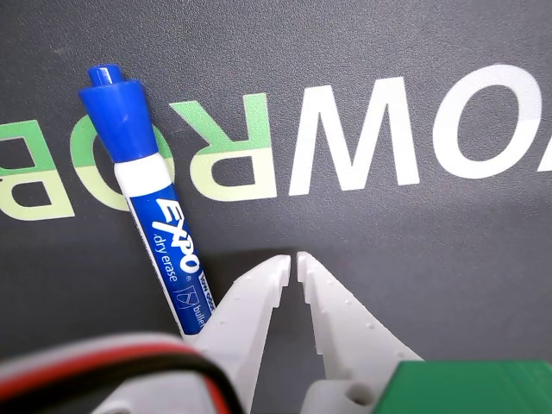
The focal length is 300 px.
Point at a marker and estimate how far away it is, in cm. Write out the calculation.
Pixel: (116, 103)
Endpoints: (129, 206), (174, 187)
Size in the image = sqrt((174 - 129)^2 + (206 - 187)^2) = 49 px
Real size ≈ 1.6 cm
Distance from the camera = focal length * real size / size in the image = 300 * 1.6 / 49 = 9.8 cm
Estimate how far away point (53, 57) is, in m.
0.10
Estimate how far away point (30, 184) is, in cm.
11.8
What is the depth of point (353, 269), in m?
0.13
